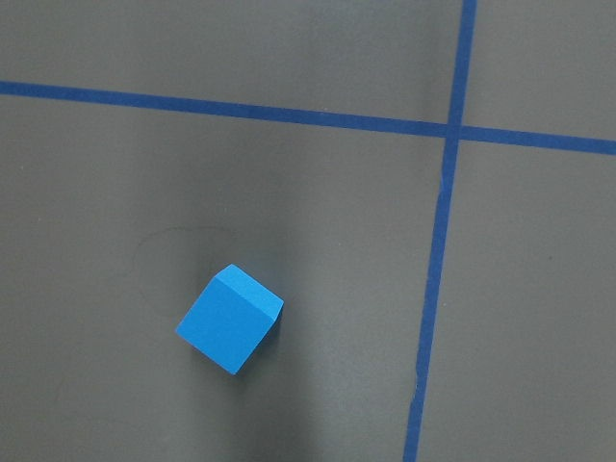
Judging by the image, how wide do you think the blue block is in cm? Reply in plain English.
Roughly 5.0 cm.
